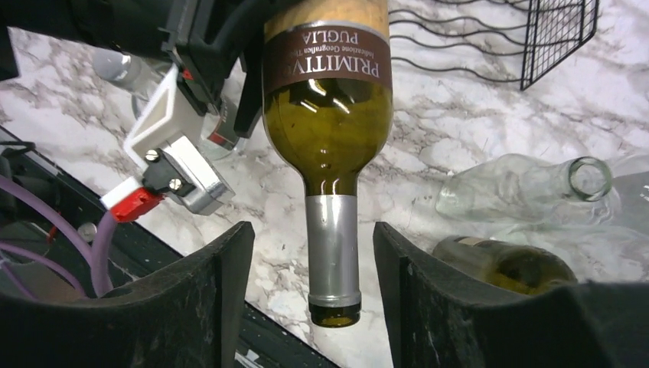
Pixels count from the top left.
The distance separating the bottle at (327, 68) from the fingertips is 7.4 cm.
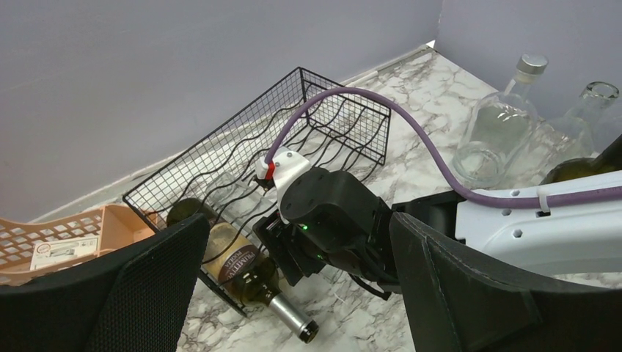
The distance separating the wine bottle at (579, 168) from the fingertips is 34.5 cm.
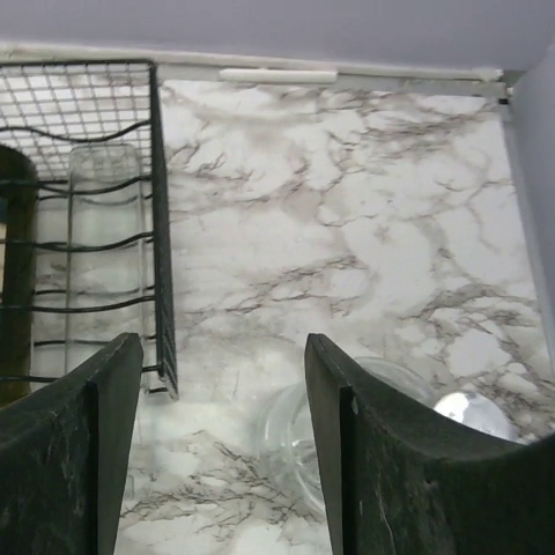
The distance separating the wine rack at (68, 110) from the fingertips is 39.4 cm.
